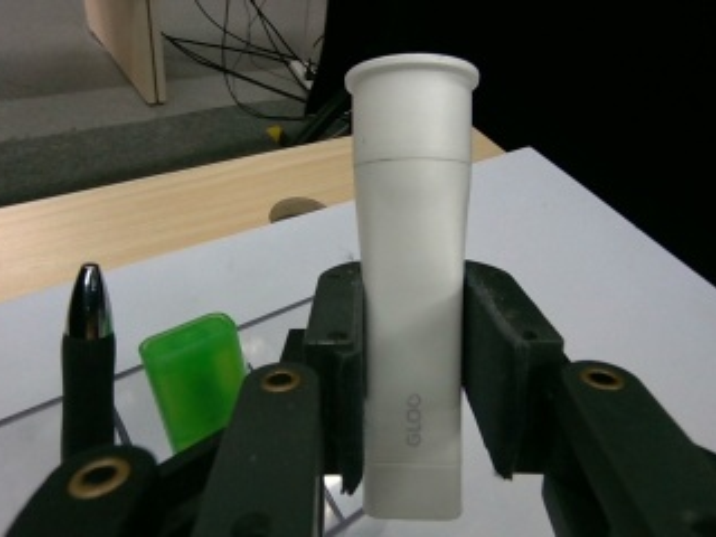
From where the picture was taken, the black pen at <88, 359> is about 11 centimetres away.
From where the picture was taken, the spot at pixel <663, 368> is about 31 centimetres away.
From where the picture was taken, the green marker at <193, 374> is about 13 centimetres away.
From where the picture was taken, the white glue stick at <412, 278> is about 8 centimetres away.
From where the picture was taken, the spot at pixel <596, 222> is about 41 centimetres away.
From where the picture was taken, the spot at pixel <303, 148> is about 43 centimetres away.
